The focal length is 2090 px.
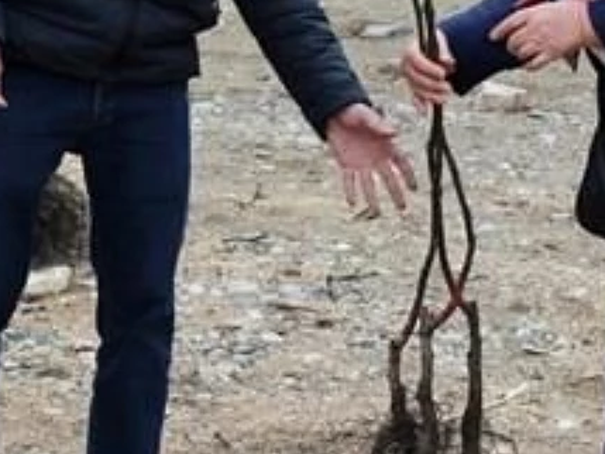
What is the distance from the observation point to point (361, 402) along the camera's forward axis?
179 inches

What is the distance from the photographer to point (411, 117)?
24.8ft

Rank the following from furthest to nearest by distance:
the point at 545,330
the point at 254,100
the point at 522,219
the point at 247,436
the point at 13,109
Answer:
the point at 254,100
the point at 522,219
the point at 545,330
the point at 247,436
the point at 13,109

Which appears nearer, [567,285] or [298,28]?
[298,28]

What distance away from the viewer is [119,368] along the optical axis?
11.3 feet

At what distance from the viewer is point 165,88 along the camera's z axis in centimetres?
329

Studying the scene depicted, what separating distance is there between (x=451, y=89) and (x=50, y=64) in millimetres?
638

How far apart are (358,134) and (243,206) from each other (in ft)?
9.13

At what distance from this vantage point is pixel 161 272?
3.36 meters

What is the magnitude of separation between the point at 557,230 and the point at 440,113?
2.86 m

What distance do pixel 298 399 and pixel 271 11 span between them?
129cm

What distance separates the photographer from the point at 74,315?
514cm

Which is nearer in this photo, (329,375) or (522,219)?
(329,375)

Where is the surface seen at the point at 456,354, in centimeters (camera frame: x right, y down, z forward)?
(36, 30, 489)

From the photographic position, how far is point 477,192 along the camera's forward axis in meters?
6.53

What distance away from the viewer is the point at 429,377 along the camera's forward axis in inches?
132

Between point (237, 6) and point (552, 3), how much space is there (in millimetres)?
608

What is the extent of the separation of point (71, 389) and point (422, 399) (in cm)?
138

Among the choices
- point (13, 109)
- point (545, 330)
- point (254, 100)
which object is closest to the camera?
point (13, 109)

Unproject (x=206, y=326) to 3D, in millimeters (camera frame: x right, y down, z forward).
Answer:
(-230, 238, 5046)

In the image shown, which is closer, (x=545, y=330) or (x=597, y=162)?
(x=597, y=162)

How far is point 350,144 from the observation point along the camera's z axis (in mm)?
3481

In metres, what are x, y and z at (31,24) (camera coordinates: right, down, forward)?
(-0.41, -0.31, 3.15)
